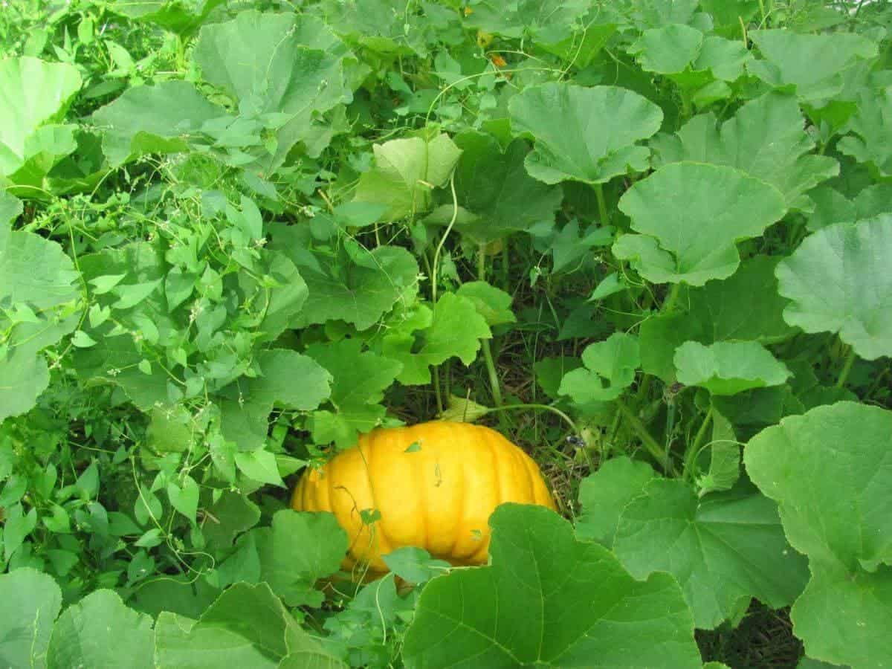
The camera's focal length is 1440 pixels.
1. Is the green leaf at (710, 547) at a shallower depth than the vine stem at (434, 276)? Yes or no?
yes
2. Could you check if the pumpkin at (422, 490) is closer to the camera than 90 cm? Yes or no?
no
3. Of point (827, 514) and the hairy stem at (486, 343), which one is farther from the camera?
I think the hairy stem at (486, 343).
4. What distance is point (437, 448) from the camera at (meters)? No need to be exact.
It's about 2.18 m away.
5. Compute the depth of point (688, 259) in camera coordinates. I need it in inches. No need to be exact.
The depth is 80 in.
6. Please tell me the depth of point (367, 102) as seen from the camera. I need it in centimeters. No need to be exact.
About 253 cm.
